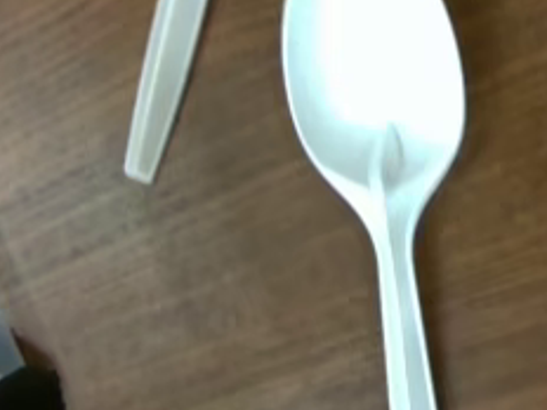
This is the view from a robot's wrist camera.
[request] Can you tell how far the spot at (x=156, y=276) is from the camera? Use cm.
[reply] 19.4 cm or so.
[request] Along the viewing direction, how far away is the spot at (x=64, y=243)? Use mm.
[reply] I'd say 201 mm.
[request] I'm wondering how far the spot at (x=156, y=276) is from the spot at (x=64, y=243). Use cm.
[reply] Roughly 2.6 cm.
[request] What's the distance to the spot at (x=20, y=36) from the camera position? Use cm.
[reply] It's 19.3 cm away.
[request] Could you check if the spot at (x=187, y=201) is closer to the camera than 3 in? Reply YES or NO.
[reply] NO
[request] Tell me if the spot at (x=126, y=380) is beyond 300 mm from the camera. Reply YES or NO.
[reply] NO
